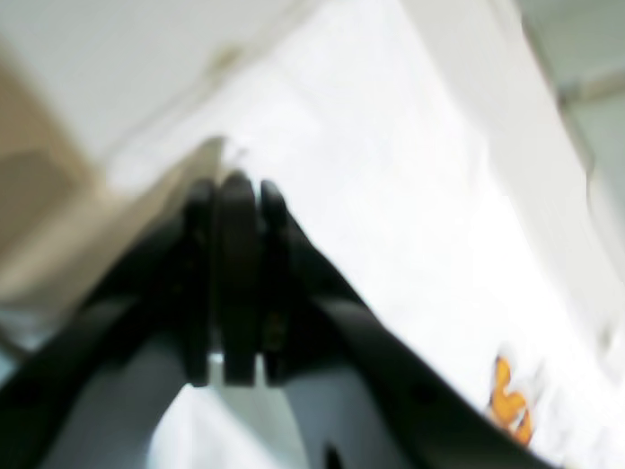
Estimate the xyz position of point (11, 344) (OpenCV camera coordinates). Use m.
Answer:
(-0.074, 0.027, 0.109)

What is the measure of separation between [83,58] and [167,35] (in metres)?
0.035

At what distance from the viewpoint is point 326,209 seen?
206 millimetres

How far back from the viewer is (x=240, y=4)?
7.62 inches

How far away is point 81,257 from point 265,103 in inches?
3.85

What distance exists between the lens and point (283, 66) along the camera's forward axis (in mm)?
204

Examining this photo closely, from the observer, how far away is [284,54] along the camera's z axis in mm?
206

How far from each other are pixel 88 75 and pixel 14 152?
3.5 centimetres

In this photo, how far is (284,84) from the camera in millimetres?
202

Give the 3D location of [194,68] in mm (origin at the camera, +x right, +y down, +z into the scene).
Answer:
(-42, -59, 169)

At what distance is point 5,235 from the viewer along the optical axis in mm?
113

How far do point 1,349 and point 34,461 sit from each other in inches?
2.98

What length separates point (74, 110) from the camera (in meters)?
0.133

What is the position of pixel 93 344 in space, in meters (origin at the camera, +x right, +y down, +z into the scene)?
(-0.031, 0.016, 0.065)

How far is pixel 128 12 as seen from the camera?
6.05 inches

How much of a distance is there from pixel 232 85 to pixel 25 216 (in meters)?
0.093

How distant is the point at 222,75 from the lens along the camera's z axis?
0.584ft

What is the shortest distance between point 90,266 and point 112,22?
0.080 metres
